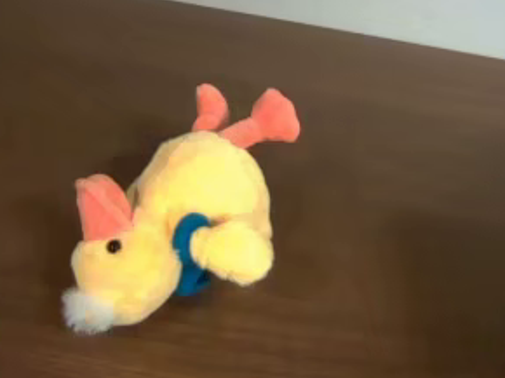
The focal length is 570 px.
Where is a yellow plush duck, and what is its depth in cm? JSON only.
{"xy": [176, 230], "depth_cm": 26.8}
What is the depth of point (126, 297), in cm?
25.5
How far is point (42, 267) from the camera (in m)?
0.293
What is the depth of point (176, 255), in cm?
26.8
